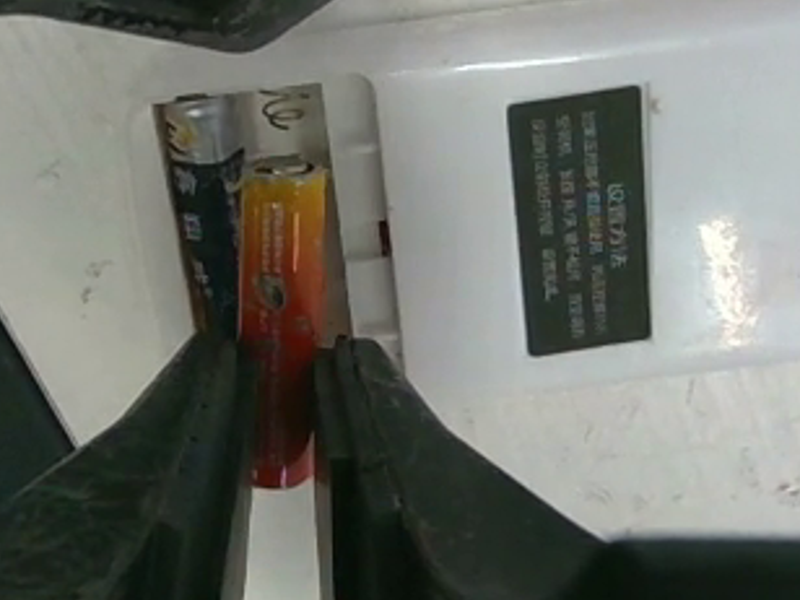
[request] I need the black label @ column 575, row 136 at the orange battery @ column 284, row 188. Do I move it left or right in the picture?
[reply] left
[request] Would a person carrying the black label over to the dark battery @ column 201, row 131 have to move it toward the right or the left side of the photo?
[reply] left
[request] Would the black label turn out narrow enough for fingers spreading to 31 mm?
[reply] yes
